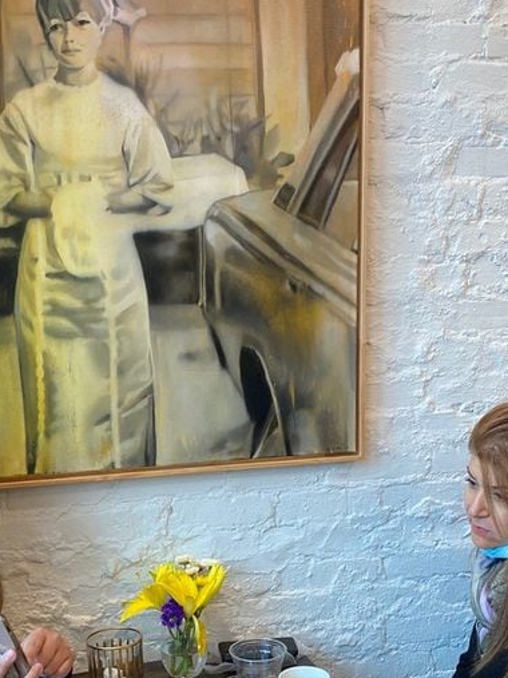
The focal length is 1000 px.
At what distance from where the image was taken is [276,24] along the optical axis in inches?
76.5

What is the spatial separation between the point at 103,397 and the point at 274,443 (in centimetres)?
36

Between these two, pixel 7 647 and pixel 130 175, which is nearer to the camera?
pixel 7 647

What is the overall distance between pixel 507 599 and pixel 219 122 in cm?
101

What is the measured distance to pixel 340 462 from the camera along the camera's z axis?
6.72 ft

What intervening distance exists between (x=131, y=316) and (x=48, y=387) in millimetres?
204

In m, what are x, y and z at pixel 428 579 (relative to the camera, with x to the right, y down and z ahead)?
(0.38, 0.53, 2.16)

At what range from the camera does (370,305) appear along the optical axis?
2.06m

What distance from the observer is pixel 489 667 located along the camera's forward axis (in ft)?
5.51

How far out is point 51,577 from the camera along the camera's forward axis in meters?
1.90

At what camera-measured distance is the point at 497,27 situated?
2.12m

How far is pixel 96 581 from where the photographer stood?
193 centimetres

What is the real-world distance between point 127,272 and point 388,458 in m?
0.68

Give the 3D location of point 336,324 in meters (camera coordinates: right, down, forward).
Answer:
(0.16, -0.03, 2.01)

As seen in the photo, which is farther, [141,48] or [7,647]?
[141,48]

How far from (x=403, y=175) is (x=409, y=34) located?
27 centimetres

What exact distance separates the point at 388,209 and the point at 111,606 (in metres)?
0.97

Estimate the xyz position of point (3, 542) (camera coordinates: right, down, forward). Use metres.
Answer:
(-0.48, 0.39, 1.87)

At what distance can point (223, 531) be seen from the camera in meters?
2.01

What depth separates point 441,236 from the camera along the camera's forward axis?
6.92 feet
